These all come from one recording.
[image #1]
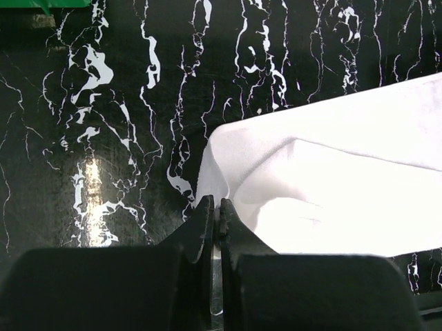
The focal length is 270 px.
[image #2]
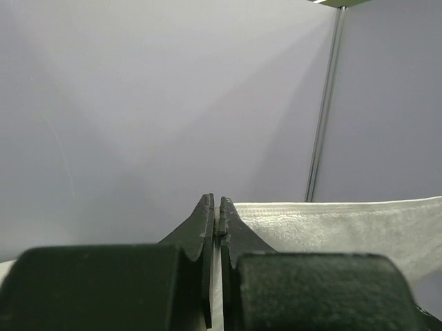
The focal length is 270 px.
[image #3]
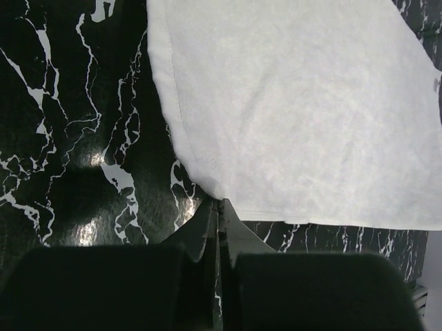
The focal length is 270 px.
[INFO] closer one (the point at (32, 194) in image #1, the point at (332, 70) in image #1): The point at (32, 194) in image #1
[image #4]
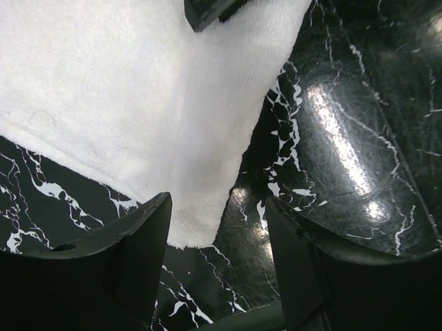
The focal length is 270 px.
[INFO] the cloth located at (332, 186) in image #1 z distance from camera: 34.0 centimeters
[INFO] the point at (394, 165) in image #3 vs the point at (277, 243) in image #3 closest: The point at (277, 243) in image #3
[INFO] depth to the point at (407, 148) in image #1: 36.7 centimeters
